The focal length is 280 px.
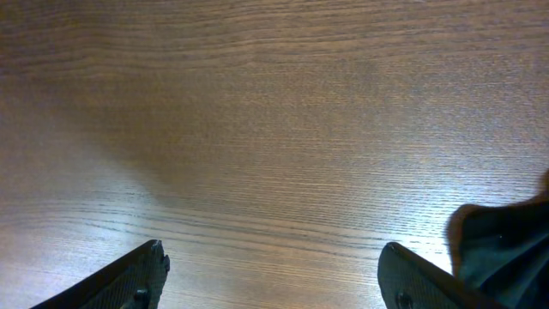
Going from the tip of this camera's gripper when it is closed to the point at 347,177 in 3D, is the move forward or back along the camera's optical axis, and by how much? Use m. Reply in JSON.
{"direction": "forward", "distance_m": 0.135}

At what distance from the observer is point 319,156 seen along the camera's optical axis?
0.231m

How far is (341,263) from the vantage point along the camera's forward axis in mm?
253

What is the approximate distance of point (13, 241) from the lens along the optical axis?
0.343 metres

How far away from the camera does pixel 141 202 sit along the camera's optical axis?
0.928ft

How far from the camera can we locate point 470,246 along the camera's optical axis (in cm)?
20.7

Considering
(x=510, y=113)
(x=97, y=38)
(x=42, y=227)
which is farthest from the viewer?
(x=42, y=227)

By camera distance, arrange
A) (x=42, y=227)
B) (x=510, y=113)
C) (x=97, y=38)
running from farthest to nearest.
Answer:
(x=42, y=227) > (x=97, y=38) > (x=510, y=113)

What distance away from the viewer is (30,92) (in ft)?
0.905

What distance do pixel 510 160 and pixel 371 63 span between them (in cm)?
12.4

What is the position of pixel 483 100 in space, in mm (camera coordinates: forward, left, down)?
(194, -149, -37)

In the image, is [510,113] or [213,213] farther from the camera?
[213,213]

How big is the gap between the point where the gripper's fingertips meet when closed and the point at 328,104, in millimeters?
150

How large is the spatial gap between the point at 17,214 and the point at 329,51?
395 millimetres

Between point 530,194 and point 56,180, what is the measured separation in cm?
43.7

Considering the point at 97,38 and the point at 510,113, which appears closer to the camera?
the point at 510,113

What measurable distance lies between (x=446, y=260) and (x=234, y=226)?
7.34 inches

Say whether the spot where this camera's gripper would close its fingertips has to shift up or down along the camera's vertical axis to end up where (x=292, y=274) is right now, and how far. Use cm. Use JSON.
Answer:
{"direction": "down", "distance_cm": 8.1}

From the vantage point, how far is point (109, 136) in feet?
0.886

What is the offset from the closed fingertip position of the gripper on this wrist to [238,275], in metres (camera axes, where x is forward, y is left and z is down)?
(0.187, 0.034, 0.089)

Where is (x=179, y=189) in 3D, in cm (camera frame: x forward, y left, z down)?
(26.9, 8.9, 3.4)

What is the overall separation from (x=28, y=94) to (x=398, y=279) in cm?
35.6

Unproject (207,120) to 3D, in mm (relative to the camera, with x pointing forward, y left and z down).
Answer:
(243, 57, -29)

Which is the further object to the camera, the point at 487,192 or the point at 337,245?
the point at 337,245

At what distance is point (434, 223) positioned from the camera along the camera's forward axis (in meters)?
0.225

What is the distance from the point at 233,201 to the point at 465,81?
0.207m

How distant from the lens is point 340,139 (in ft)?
0.731
